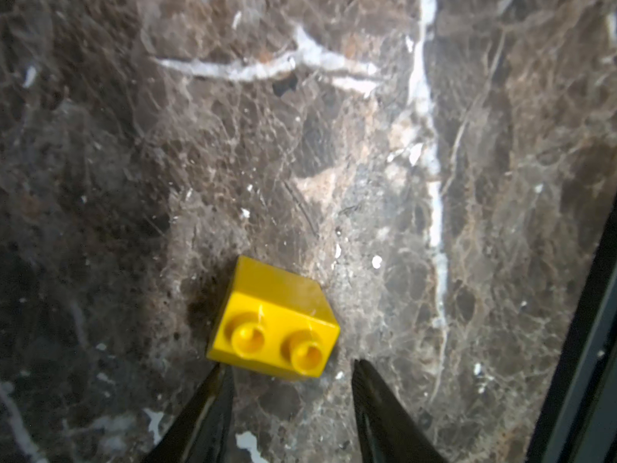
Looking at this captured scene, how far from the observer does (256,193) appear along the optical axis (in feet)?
0.29

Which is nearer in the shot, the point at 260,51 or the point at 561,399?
the point at 260,51

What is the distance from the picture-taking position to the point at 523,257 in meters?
0.12

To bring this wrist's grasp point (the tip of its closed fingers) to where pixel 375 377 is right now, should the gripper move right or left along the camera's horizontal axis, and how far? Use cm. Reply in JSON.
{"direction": "right", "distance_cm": 2.8}

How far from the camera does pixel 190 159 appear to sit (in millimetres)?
83

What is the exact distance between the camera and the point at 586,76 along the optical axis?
103 millimetres

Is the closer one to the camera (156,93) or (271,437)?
(156,93)

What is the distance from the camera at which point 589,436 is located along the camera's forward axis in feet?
0.49

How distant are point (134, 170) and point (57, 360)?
72mm

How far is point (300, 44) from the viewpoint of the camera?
3.21 inches

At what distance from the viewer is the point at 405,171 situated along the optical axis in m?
0.10

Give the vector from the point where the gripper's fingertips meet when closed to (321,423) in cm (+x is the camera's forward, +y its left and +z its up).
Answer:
(2.0, -1.3, -3.1)

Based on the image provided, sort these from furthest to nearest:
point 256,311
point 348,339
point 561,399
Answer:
point 561,399 > point 348,339 > point 256,311

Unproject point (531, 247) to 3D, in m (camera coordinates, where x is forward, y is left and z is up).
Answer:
(0.116, -0.092, -0.006)

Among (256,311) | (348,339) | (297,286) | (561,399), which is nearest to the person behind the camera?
(256,311)

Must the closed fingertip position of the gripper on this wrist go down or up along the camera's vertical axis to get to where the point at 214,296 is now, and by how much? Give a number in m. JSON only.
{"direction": "up", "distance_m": 0.026}

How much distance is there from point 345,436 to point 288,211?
0.10 meters

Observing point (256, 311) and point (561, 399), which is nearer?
point (256, 311)

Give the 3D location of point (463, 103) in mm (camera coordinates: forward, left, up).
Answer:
(96, -55, 43)

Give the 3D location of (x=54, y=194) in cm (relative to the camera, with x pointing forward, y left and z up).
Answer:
(7.7, 8.2, 1.1)

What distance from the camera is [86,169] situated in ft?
0.25

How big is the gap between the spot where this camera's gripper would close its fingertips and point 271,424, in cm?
3.4

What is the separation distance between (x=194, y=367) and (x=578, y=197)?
0.549ft

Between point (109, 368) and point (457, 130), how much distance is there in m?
0.15

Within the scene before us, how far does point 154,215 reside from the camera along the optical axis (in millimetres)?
84

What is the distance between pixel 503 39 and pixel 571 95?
3.5 centimetres

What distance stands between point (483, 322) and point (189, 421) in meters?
0.12
